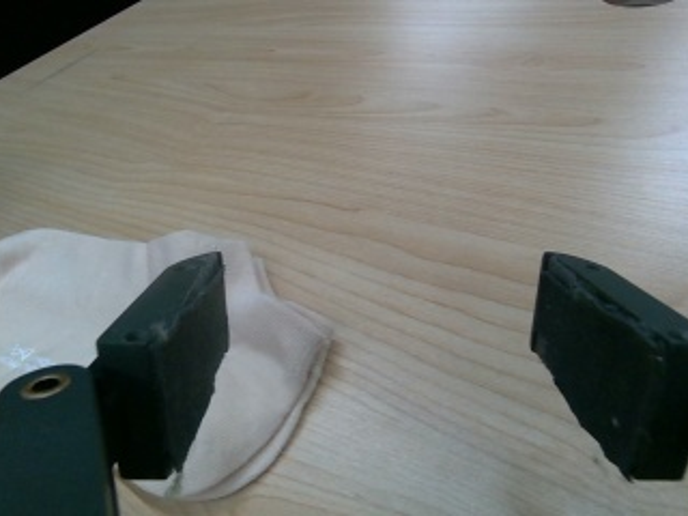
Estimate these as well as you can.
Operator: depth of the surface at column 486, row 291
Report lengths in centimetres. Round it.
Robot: ~17 centimetres.
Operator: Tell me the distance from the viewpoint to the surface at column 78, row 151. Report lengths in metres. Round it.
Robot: ~0.33 metres.
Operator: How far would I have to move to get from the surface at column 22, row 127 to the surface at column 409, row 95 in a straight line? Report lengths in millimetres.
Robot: ~316 millimetres.
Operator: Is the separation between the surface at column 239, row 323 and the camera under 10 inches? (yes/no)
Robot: Yes.
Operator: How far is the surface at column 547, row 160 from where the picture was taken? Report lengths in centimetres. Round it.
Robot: ~22 centimetres.
